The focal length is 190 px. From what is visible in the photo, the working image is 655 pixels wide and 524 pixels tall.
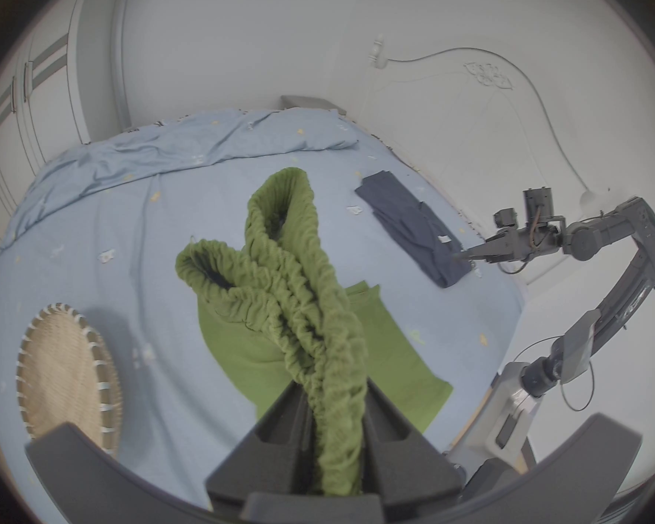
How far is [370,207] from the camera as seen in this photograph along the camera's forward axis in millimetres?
544

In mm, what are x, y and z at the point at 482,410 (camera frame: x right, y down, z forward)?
(330, 314, 266)

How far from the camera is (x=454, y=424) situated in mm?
245

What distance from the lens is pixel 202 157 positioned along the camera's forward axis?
478mm

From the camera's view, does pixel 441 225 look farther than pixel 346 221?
Yes

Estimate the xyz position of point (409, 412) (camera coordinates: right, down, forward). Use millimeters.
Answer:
(127, 234, 234)

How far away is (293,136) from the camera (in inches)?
24.42

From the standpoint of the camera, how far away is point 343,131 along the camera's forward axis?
0.733 meters

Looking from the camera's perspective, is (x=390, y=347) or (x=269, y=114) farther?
(x=269, y=114)

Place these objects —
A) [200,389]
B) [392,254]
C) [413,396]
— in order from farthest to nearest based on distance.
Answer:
[392,254] → [413,396] → [200,389]

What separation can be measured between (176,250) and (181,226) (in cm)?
6.4

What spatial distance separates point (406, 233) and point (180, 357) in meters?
0.558

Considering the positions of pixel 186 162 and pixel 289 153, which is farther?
pixel 289 153

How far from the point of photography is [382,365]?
0.285 metres

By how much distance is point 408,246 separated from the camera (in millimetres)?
481

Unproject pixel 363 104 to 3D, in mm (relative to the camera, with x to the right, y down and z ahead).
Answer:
(213, -976, 981)

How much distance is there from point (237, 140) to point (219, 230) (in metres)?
0.372

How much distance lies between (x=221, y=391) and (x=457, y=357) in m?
0.442

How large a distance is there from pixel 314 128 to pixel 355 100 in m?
0.656

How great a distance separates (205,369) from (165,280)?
6.82 inches

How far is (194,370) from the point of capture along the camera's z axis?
21.9cm

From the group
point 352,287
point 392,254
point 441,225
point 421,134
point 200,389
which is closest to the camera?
point 200,389

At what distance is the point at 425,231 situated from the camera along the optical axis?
0.522 metres
